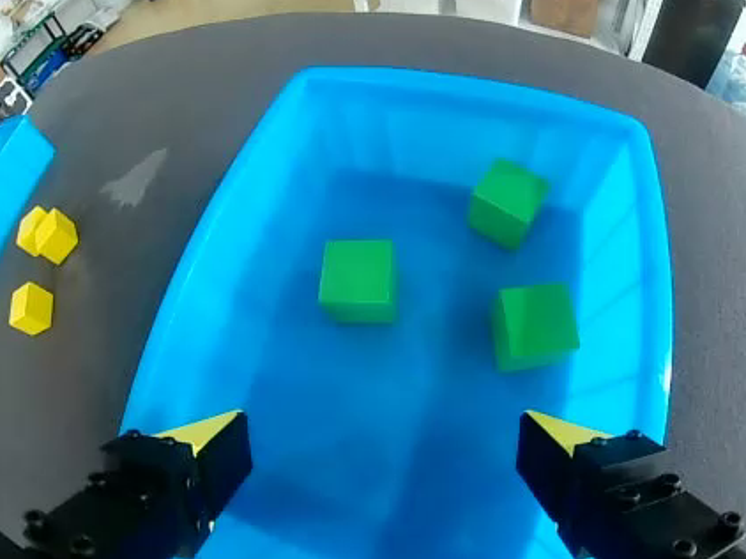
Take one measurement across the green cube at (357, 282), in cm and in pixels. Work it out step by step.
True size ~ 3.1 cm
Endpoints: (320, 282), (395, 282)
Apparent size = 395 - 320 = 75 px
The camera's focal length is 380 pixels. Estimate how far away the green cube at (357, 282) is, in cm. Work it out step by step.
Depth = focal length * true size / apparent size = 380 * 3.1 / 75 = 15.7 cm
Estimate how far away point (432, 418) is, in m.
0.159
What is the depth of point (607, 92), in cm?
23.7
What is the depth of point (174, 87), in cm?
29.6
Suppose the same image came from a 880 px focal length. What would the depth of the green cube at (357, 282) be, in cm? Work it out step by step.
Depth = focal length * true size / apparent size = 880 * 3.1 / 75 = 36.4 cm
